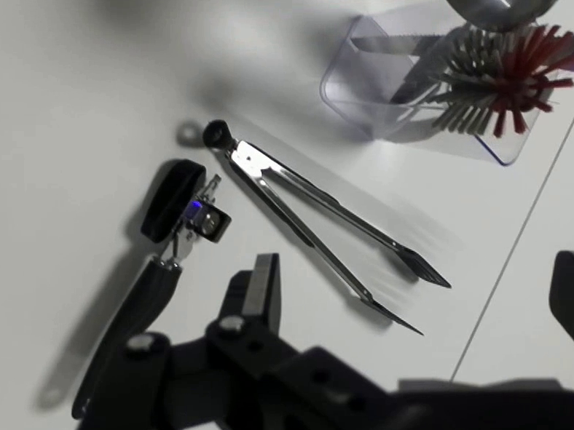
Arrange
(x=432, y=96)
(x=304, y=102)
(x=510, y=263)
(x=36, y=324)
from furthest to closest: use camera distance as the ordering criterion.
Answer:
1. (x=510, y=263)
2. (x=304, y=102)
3. (x=36, y=324)
4. (x=432, y=96)

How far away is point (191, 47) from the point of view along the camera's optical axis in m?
0.404

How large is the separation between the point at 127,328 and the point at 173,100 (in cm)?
18.4

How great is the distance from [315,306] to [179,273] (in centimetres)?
16.5

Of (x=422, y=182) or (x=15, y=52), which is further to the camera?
(x=422, y=182)

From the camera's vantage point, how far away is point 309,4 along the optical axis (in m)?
0.447

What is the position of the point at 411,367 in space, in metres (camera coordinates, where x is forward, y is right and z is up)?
(0.627, 0.159, -0.195)

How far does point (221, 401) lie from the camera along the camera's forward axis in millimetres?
113

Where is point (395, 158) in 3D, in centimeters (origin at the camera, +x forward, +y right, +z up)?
(54.0, 12.0, 6.2)

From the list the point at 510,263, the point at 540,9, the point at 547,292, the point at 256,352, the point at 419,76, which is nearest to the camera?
the point at 256,352

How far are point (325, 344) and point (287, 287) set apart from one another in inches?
3.58

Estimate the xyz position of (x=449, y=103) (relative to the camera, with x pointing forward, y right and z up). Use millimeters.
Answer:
(314, 105, 72)

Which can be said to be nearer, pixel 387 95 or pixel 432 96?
pixel 432 96

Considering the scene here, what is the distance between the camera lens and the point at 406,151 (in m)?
0.546

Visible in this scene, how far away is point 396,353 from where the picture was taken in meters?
0.606

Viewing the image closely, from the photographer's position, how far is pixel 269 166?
44.1 centimetres

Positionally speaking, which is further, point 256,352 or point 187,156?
point 187,156

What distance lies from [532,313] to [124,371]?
78.1 cm

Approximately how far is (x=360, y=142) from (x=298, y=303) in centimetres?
17.7

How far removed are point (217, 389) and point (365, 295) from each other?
423 mm

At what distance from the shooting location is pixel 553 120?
675mm

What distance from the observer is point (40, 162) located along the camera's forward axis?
368 mm

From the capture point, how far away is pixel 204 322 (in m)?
0.462
